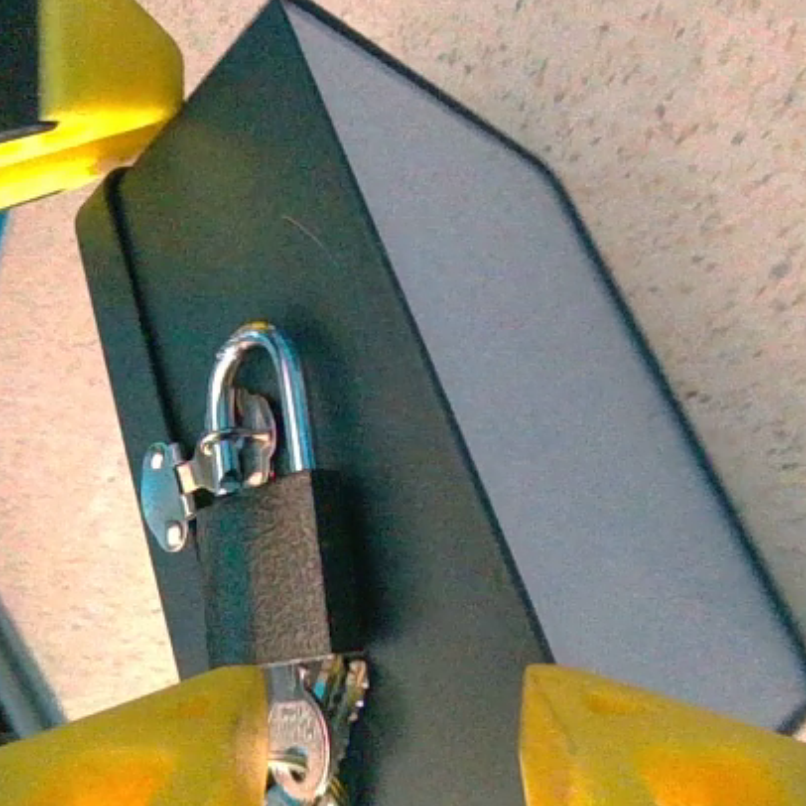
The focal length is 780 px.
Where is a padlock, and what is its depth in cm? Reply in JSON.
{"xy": [274, 552], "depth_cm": 12.3}
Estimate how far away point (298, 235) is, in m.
0.14
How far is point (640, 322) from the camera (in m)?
0.23
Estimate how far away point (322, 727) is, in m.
0.12
